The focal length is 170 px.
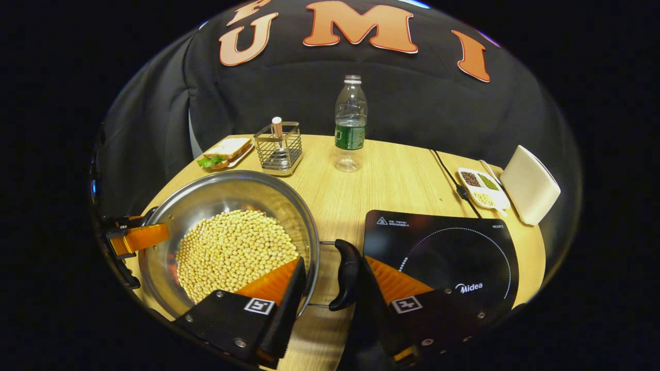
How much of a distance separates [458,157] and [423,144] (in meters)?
0.136

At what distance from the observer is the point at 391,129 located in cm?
47.4

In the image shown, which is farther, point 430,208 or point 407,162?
point 407,162

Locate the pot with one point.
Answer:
[227, 193]

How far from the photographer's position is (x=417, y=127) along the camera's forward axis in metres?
0.446

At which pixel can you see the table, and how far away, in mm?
(402, 180), 321 mm

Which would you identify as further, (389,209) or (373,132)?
(373,132)

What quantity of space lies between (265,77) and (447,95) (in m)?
0.586

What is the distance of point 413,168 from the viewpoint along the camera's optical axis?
1.178ft

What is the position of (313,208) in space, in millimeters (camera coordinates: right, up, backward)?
(-28, -36, -263)

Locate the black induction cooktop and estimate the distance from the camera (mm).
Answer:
(443, 252), 154 mm

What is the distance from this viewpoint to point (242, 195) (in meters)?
0.228

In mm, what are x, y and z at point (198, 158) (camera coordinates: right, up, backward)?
(-426, 110, -394)

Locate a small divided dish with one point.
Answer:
[482,187]

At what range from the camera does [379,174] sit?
0.335 meters

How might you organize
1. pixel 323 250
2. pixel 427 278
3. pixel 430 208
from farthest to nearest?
pixel 430 208 → pixel 323 250 → pixel 427 278

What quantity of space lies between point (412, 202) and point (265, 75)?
587 mm

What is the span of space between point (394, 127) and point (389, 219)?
400mm

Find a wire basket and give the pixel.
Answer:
(279, 147)

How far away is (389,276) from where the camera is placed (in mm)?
98

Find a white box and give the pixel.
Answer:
[531, 191]

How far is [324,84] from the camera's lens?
0.399m

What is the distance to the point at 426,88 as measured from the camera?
0.346 metres
